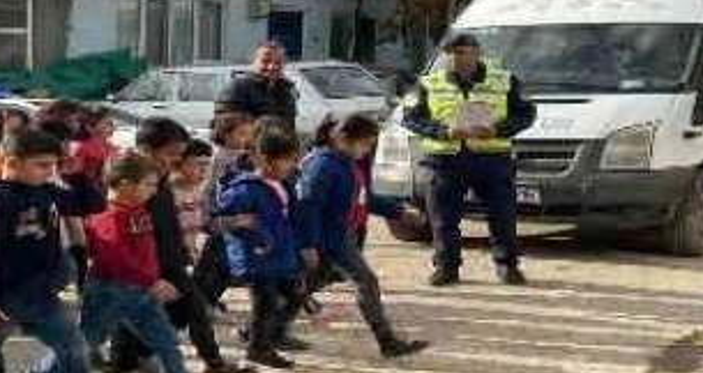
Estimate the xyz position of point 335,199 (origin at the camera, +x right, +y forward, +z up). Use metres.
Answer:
(-0.08, 7.87, -0.06)

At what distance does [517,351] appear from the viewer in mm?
8389

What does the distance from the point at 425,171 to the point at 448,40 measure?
3.72 feet

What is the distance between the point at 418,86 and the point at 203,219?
3218 mm

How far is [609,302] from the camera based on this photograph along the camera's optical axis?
997cm

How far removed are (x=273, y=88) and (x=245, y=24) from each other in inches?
603

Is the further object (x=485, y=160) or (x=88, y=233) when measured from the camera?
(x=485, y=160)

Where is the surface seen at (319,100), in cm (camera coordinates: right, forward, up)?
(-38, 1827, 102)

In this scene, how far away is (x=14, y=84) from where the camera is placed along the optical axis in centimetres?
2024

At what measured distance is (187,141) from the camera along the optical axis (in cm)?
731

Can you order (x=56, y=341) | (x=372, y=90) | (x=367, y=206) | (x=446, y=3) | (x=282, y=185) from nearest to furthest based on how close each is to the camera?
(x=56, y=341)
(x=282, y=185)
(x=367, y=206)
(x=372, y=90)
(x=446, y=3)

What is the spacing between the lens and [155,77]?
18.9m

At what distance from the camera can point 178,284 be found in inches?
267

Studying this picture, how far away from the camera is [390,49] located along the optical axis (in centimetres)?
2826

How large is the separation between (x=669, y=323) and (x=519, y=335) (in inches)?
42.3

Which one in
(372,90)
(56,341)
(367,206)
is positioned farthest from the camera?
(372,90)

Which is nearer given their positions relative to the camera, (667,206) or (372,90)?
(667,206)

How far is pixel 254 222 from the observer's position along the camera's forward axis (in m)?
7.27

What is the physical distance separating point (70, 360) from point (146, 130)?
1.47 m

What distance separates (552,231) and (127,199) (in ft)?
24.6

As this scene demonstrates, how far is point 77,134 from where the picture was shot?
824cm

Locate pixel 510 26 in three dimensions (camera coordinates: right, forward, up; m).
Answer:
(1.27, 12.73, 1.30)

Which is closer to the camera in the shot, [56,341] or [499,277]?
[56,341]
